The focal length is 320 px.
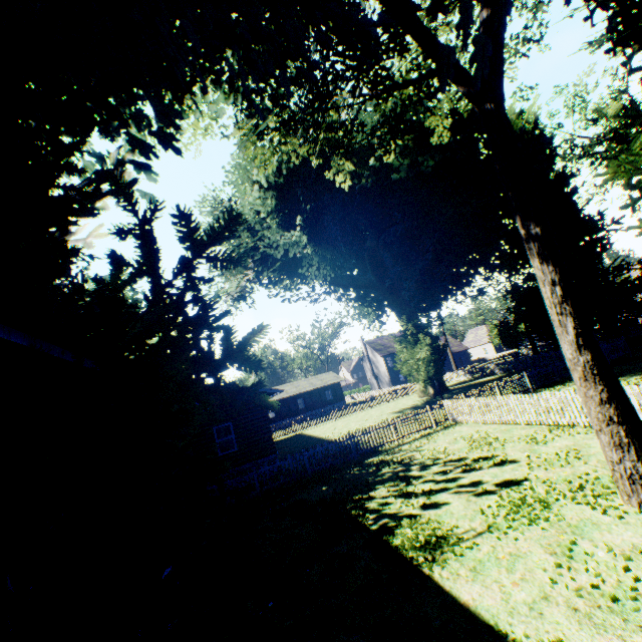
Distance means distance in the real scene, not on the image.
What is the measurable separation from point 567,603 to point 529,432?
9.20 m

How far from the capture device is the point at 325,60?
9.45m

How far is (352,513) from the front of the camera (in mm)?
9727

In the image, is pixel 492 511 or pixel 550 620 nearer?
pixel 550 620

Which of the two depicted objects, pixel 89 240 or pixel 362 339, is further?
pixel 362 339

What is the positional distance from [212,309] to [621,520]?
825 centimetres

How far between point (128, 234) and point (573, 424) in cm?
1498

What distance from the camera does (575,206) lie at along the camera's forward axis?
2842 centimetres

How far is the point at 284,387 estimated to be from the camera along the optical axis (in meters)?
56.1

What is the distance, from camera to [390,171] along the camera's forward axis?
24750 mm

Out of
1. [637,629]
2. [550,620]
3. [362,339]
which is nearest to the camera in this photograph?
[637,629]

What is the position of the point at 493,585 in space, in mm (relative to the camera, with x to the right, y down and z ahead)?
(2820, 4333, 5262)

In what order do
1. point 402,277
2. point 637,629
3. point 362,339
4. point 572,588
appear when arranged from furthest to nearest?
point 362,339, point 402,277, point 572,588, point 637,629

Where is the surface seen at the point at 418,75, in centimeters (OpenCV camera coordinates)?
(261, -655, 857)

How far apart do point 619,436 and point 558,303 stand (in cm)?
280

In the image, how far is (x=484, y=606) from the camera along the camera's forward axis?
4898mm

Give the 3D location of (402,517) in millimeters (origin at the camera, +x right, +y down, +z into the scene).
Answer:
(2165, 5193, 8500)

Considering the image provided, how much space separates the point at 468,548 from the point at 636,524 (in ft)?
9.51

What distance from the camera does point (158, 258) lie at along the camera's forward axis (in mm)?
2080

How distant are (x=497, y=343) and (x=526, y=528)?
67.8 meters

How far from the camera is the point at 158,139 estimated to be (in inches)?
176

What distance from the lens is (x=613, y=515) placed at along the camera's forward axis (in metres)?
6.14

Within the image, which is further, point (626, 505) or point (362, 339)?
point (362, 339)
